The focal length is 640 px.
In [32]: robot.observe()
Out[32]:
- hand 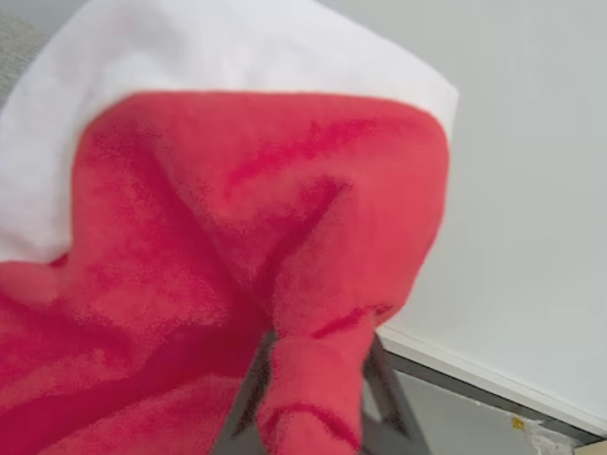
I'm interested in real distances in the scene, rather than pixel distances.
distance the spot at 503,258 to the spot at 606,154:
11.9 cm
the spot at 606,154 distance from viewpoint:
44.6 cm
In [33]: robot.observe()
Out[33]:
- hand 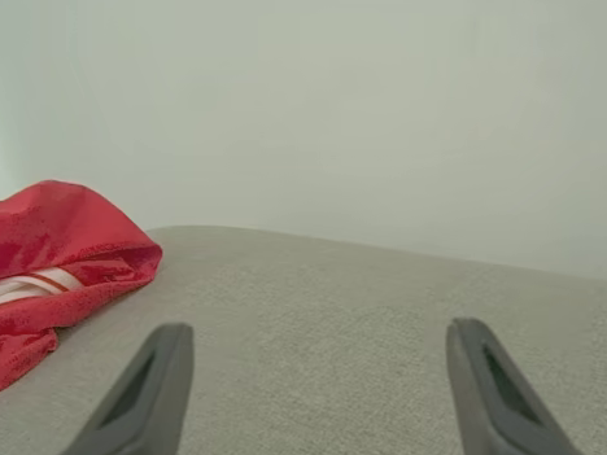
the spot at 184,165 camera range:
86.8 cm
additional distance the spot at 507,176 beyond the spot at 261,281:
14.4 cm
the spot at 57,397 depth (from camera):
35.5 cm
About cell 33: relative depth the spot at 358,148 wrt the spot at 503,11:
13.8 cm
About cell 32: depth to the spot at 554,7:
37.4 cm
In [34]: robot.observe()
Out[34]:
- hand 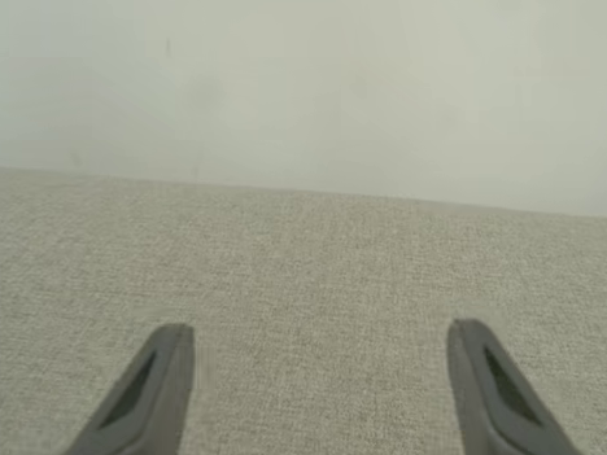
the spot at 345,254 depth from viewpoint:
28.4 cm
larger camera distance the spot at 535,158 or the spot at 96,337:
The spot at 535,158
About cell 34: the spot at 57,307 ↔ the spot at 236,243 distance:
8.3 cm
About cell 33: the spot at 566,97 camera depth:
53.8 cm
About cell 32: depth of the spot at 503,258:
52.4 cm
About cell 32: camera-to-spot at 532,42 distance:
39.1 cm
